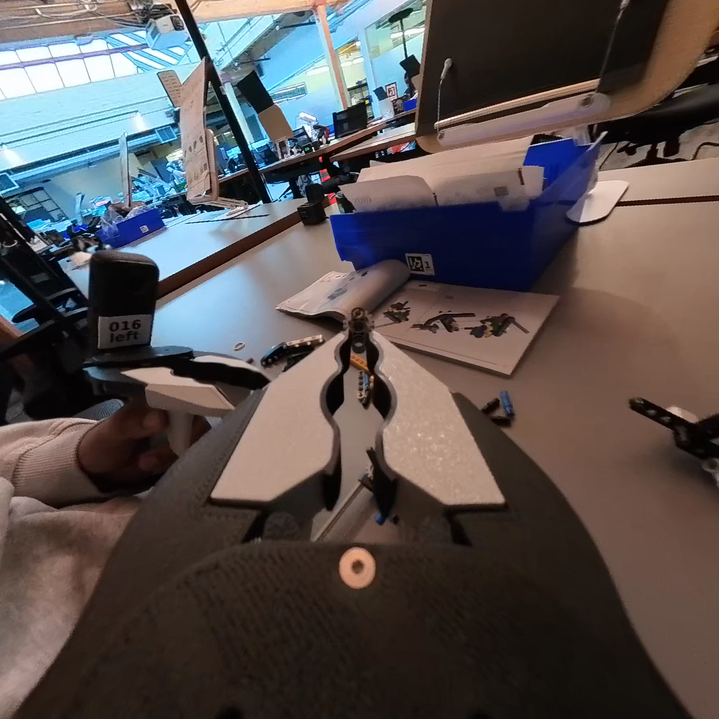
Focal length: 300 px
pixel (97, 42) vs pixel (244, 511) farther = Pixel (97, 42)
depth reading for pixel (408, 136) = 178.7 centimeters
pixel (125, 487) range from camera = 26.2 centimeters
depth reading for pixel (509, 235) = 29.7 centimeters
